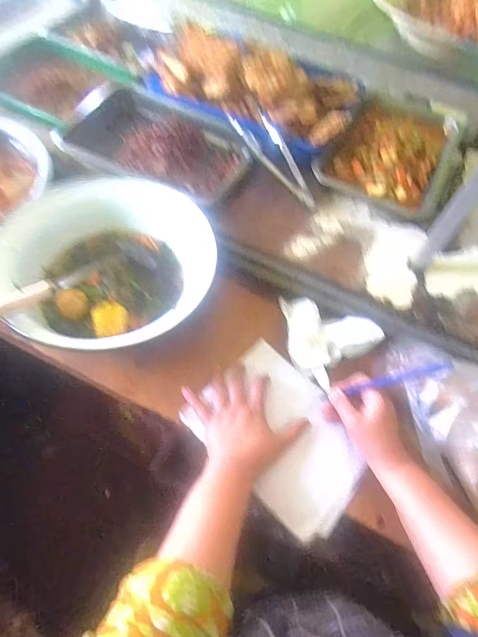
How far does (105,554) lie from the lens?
1.057 m

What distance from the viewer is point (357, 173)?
27.28 inches

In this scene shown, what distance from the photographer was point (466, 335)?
1.878 ft

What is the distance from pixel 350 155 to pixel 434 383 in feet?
1.412

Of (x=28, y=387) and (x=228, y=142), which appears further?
(x=28, y=387)

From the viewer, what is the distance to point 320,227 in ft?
2.143

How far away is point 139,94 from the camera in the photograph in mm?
736

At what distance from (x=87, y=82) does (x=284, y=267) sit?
1.812 ft

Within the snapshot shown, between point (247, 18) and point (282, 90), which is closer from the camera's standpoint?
point (247, 18)

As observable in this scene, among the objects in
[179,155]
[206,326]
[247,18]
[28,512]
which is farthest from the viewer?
[28,512]

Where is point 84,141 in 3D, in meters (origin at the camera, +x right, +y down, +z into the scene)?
(-0.265, -0.304, 0.698)

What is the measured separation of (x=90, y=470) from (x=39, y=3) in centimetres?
111.9

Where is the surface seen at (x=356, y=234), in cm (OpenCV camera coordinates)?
(18.7, -13.4, 64.7)

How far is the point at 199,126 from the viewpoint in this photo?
0.733 metres

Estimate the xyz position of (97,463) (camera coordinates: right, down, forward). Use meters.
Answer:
(-0.389, 0.399, 1.116)

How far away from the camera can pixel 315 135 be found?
67.7 centimetres

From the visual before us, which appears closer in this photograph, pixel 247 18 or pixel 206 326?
pixel 247 18

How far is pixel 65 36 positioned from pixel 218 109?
37.7 cm

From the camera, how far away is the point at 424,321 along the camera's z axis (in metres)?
0.577

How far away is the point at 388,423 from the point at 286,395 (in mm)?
135

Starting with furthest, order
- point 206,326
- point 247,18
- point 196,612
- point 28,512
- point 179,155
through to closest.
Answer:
point 28,512
point 179,155
point 206,326
point 247,18
point 196,612

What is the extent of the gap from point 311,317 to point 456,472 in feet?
0.858

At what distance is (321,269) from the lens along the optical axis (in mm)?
613
